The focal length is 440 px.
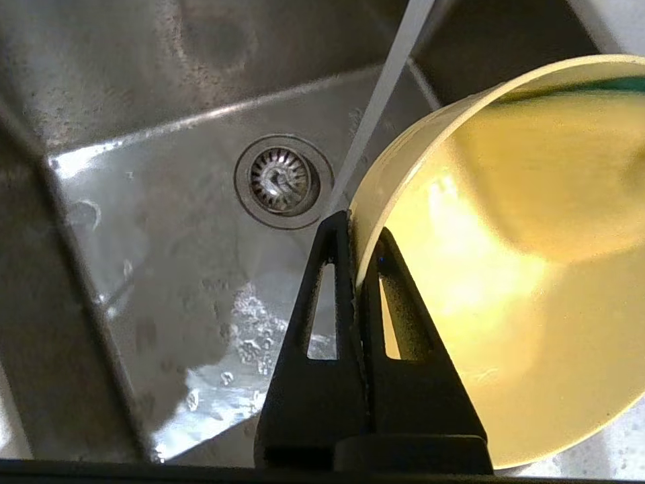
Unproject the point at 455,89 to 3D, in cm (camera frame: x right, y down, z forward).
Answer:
(16.3, -18.9, 54.5)

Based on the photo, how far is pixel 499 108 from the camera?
151mm

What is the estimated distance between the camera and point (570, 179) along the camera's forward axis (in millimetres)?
159

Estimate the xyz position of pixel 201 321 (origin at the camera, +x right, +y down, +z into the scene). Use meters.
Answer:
(-0.122, 0.080, 0.431)

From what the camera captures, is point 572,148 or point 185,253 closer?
point 572,148

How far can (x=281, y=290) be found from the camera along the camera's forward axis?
0.462 meters

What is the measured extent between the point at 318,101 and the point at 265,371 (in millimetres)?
321

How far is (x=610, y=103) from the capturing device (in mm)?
134

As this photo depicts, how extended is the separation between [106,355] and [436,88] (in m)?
0.495

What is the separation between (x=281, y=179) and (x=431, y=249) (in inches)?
13.63

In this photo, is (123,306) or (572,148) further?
(123,306)

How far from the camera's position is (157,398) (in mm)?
398

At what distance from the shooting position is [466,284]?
0.579ft

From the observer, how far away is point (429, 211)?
0.170 m

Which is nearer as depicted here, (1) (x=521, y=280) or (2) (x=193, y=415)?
(1) (x=521, y=280)

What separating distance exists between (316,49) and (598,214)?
385mm

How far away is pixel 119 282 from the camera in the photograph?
421 mm

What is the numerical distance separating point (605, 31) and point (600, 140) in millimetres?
326

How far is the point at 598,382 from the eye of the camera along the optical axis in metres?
0.148

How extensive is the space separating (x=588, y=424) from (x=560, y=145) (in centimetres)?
9.3

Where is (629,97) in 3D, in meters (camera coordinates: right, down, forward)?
(0.089, -0.042, 0.130)
